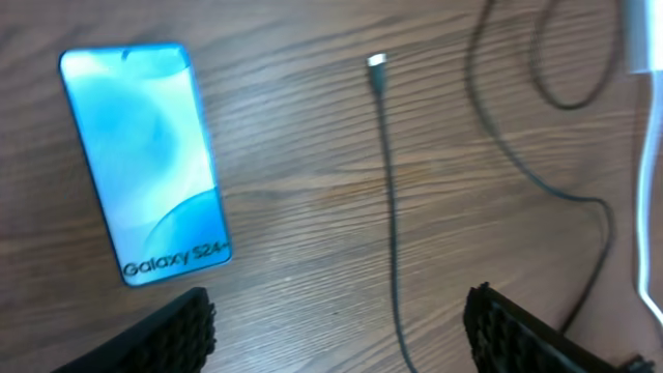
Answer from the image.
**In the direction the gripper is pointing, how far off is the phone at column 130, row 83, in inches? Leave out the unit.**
5.9

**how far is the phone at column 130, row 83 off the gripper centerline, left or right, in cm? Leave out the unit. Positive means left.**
13.0

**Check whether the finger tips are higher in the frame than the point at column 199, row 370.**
yes

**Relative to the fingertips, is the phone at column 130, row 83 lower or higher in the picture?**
higher

